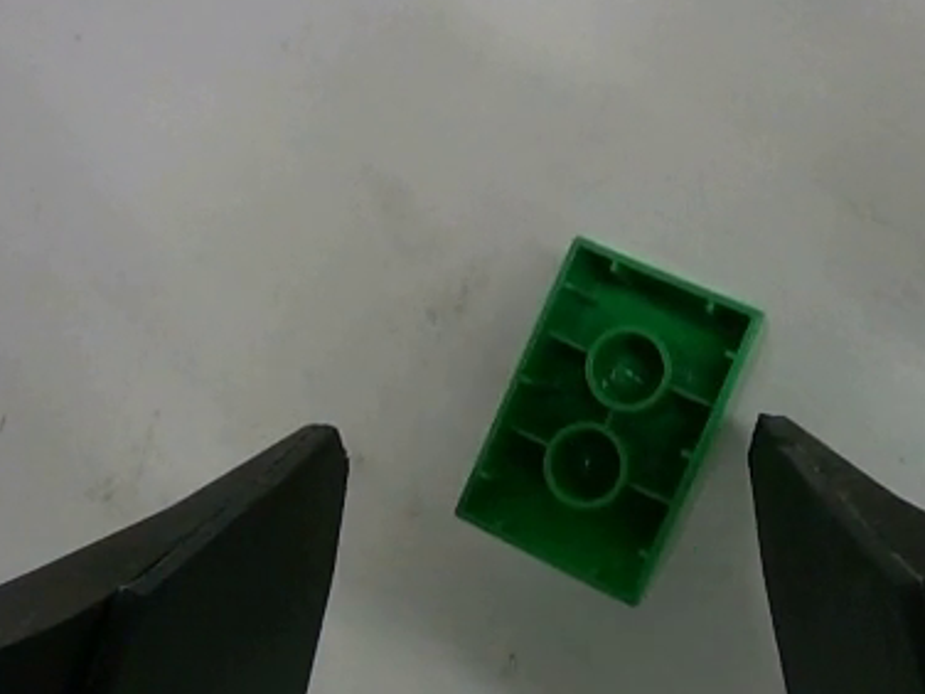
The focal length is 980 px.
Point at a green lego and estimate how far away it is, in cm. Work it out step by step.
Pixel: (611, 409)
Edge pixels: (547, 562), (671, 277)
Size in the image = √((671 - 547)² + (562 - 277)²) = 311 px
True size ≈ 4.7 cm
Distance from the camera = focal length × true size / size in the image = 980 × 4.7 / 311 = 14.8 cm
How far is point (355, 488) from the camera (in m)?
0.177
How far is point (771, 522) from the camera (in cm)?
13.5
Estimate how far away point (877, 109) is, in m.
0.163
